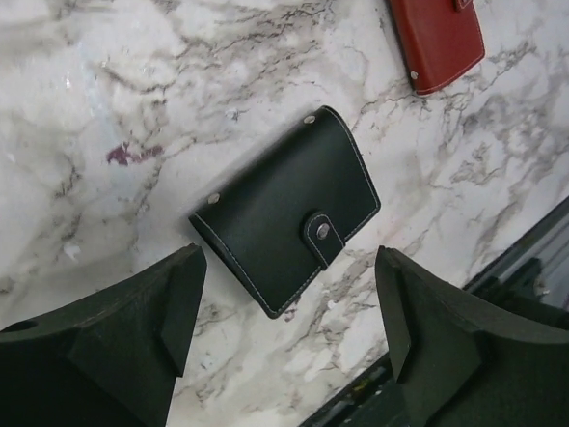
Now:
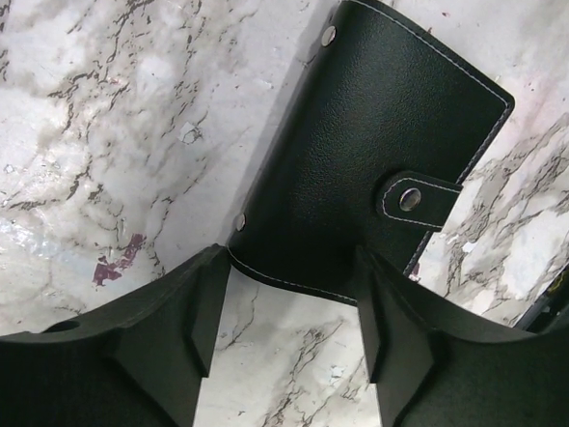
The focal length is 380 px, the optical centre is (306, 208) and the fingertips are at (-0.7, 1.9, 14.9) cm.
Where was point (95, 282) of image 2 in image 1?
[106, 157]
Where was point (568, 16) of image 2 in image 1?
[415, 195]
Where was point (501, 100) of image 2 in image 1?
[374, 200]
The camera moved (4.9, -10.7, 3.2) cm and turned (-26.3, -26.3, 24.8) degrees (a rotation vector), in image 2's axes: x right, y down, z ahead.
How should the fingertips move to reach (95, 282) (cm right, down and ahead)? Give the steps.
Same point in image 1: (106, 157)
Lens distortion: small
Corrected for the turn = (106, 157) rotated by (26.3, 26.3, -24.8) degrees = (242, 36)
Shift in y = 36 - 282 = -246 px
Pixels from centre = 36 - 208 = -172 px
Depth = (focal length · move down - pixels from centre · move ahead) / shift = (380 · (-10.7) - (-172) · 3.2) / (-246) = (-4066 - (-550.4)) / (-246) = -3515.6 / (-246) = 14.3 cm
Right of the camera = (x - centre x) · depth / focal length = (95 - 306) · 14.3 / 380 = -7.9 cm
Down from the camera = (y - centre y) · depth / focal length = (282 - 208) · 14.3 / 380 = 2.8 cm
From the fingertips = (right, down, depth) - fingertips = (-7.9, 2.8, 14.3) - (-0.7, 1.9, 14.9) = (-7.2, 0.9, -0.6) cm
Would closing now pinch that exact spot? no
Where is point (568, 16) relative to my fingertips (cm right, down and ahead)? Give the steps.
Same point in image 1: (415, 195)
Lens distortion: small
Corrected for the turn = (415, 195) rotated by (26.3, 26.3, -24.8) degrees = (622, -158)
Shift in y = -158 - 16 = -174 px
Pixels from centre = -158 - 208 = -366 px
Depth = (focal length · move down - pixels from centre · move ahead) / shift = (380 · (-10.7) - (-366) · 3.2) / (-174) = (-4066 - (-1171.2)) / (-174) = -2894.8 / (-174) = 16.6 cm
Right of the camera ≈ 11.6 cm
Down from the camera ≈ -8.4 cm
From the fingertips = (right, down, depth) - fingertips = (11.6, -8.4, 16.6) - (-0.7, 1.9, 14.9) = (12.3, -10.3, 1.7) cm
Would closing now pinch that exact spot? no
